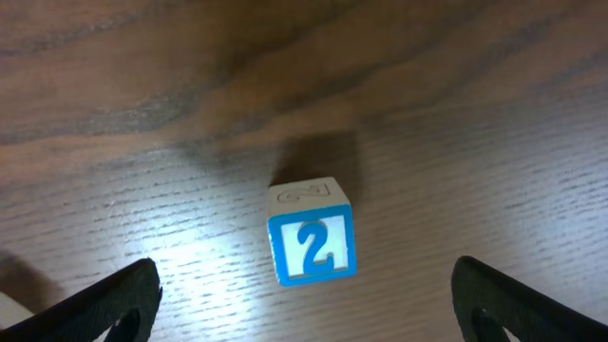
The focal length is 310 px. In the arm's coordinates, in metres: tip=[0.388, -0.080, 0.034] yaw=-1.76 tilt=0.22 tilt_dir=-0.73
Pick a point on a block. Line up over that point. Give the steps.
Block: at (311, 233)
Going straight down, the gripper lands at: (295, 256)
Gap right in the picture: about 0.005 m
Gap up in the picture: about 0.009 m
Picture right, in the arm's axes = (cos(yaw), sin(yaw)) = (cos(-1.76), sin(-1.76)) = (-0.188, -0.982)
Picture up, in the arm's axes = (-sin(yaw), cos(yaw)) = (0.982, -0.188)
Move = gap right * picture right + gap up * picture up = 0.005 * (-0.188, -0.982) + 0.009 * (0.982, -0.188) = (0.008, -0.007) m
New position = tip + move = (0.388, -0.080) + (0.008, -0.007) = (0.396, -0.087) m
Length of the move = sqrt(0.008^2 + (-0.007)^2) = 0.011 m
Lined up before moving (within 0.02 m)? 0.011 < 0.02, so yes
